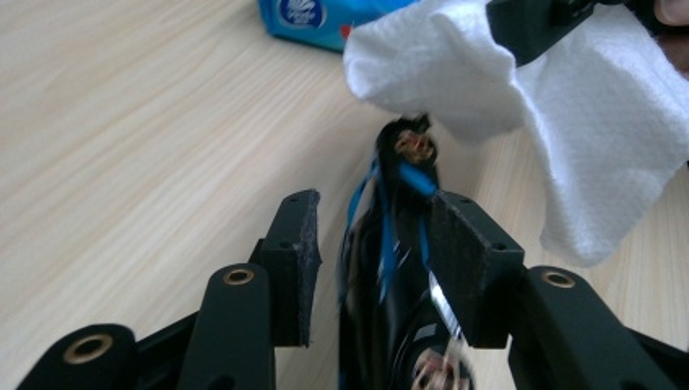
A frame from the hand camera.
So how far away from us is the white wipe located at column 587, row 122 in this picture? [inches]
5.1 inches.
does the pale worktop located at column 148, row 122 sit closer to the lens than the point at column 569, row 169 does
No.
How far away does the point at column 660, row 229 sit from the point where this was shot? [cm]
Approximately 23.7 centimetres.
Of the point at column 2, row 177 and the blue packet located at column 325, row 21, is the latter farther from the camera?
Yes.
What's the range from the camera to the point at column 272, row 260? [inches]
Around 2.8 inches.
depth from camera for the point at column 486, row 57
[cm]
It's about 10.5 centimetres away.
